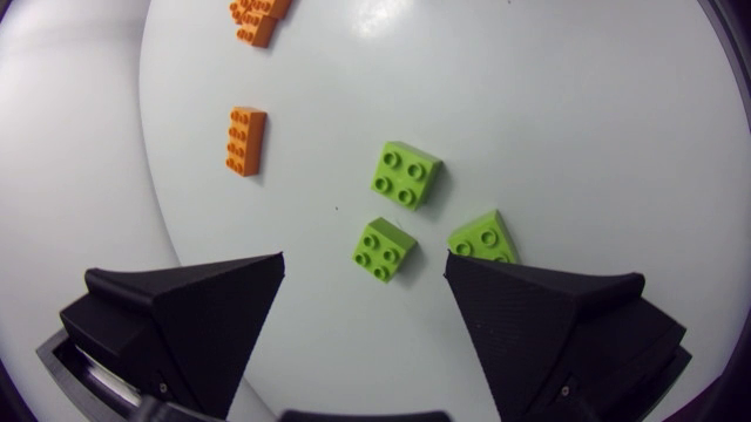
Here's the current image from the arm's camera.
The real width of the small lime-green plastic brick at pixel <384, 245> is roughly 1.2 in.
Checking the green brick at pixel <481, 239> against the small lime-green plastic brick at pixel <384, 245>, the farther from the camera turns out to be the small lime-green plastic brick.
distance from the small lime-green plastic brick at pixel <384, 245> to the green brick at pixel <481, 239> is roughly 2.4 in
